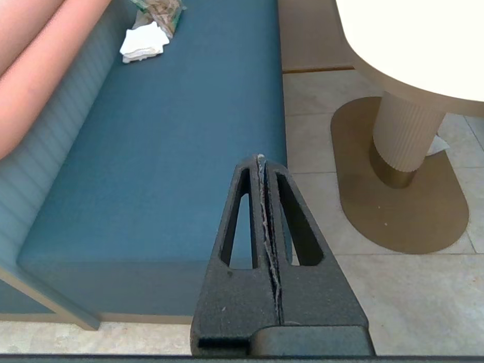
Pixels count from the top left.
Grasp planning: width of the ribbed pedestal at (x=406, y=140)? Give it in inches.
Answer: 16.0 in
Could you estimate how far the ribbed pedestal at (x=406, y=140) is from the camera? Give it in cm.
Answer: 99.7 cm
